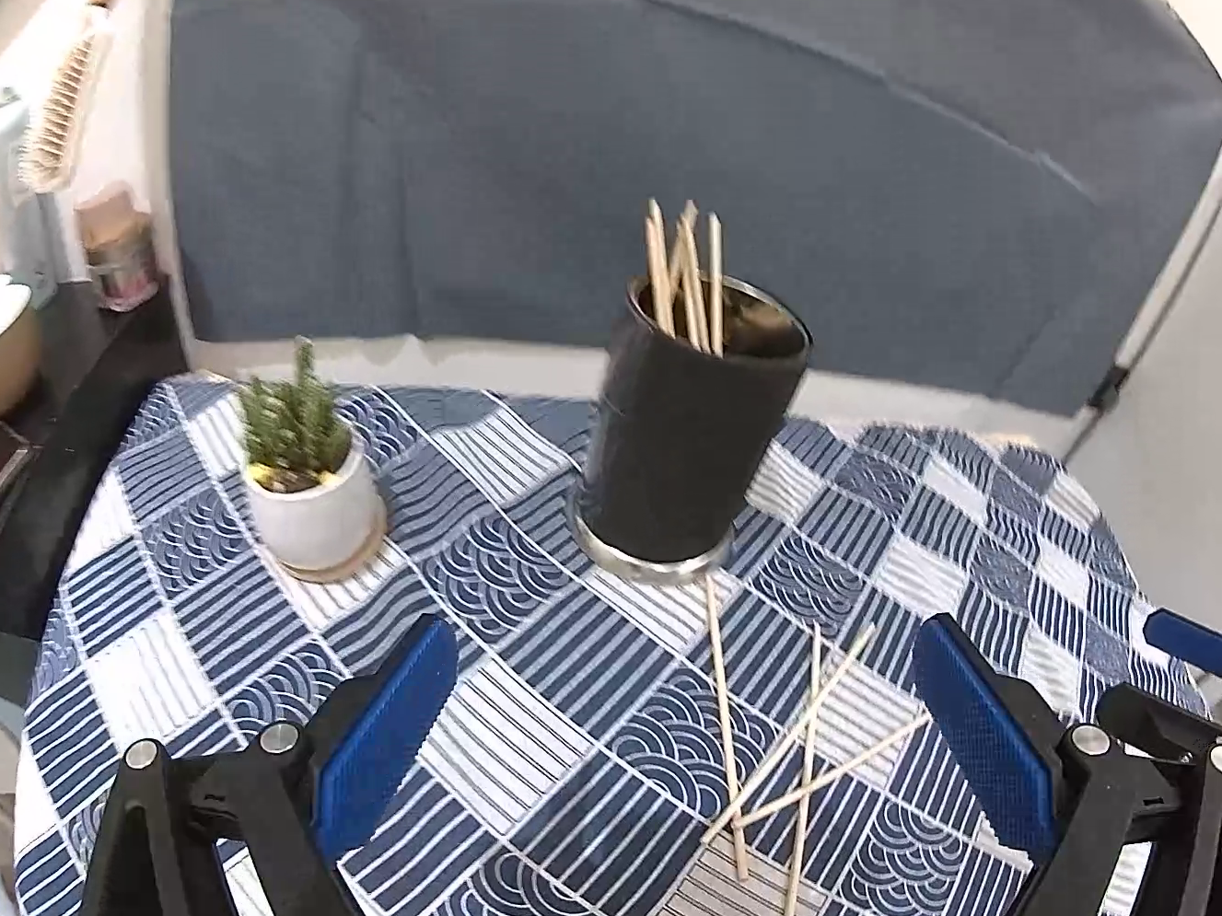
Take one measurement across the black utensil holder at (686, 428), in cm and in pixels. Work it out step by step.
Actual size ≈ 19.3 cm
Edges: (634, 577), (733, 278)
Size in pixels = √((733 − 634)² + (577 − 278)²) = 315 px
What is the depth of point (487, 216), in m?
0.40
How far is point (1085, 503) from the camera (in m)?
0.57
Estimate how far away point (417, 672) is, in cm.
9.0
